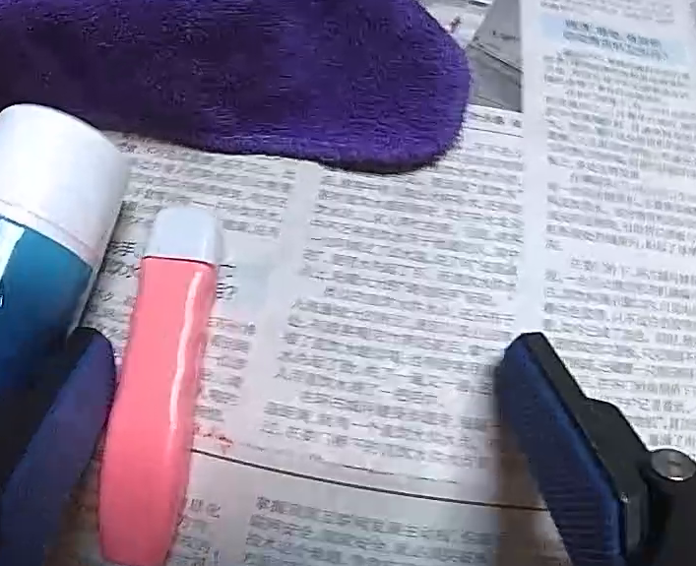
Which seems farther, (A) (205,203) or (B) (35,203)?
(A) (205,203)

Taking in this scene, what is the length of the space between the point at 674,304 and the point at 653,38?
0.291ft

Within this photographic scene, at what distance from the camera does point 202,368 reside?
0.124 m

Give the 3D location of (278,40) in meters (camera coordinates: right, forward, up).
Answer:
(-0.015, 0.127, 0.054)

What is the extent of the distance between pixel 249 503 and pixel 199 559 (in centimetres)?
1.6

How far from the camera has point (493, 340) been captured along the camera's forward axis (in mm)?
130

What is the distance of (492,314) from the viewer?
0.433ft

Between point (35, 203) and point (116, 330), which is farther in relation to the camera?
point (116, 330)

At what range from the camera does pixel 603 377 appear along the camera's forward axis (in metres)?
0.126

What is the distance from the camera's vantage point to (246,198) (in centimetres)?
14.3

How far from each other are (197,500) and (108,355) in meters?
0.035

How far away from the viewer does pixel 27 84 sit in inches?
5.43

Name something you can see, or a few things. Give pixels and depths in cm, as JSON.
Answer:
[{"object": "blue-white bottle", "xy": [12, 274], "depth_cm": 10.0}, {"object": "pink tube", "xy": [158, 403], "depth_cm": 11.3}]

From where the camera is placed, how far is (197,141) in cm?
14.4

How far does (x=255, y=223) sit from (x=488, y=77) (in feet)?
0.248

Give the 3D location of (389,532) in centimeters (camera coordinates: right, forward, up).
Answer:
(0.9, 11.5, -5.0)

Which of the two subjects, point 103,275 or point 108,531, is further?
point 103,275

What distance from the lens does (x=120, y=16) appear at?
0.398ft
